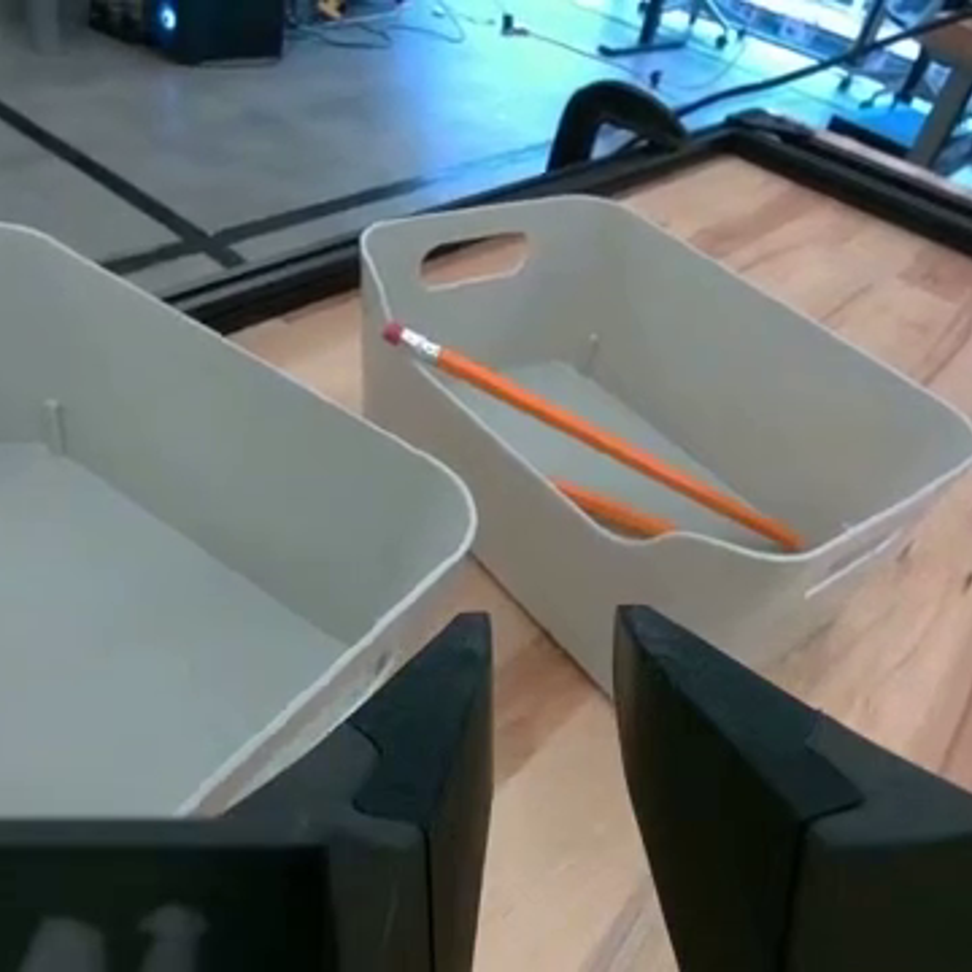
Q1. remaining gripper advance to the white bin located at (22, 565) (centimeters)? Answer in JSON.
A1. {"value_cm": 15.0}

Q2. What is the projected distance from the fingertips to the orange pencil located at (473, 373) along the approach direction (centimeters)? Answer in JSON.
A2. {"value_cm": 20.2}

Q3. I need to center on the white bin located at (22, 565). Shift left or right? Answer in JSON.
A3. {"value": "left"}

Q4. How far do I shift left or right to line up with the orange pencil located at (473, 373) (centimeters)? Answer in JSON. Positive means right.
A4. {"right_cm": -0.9}

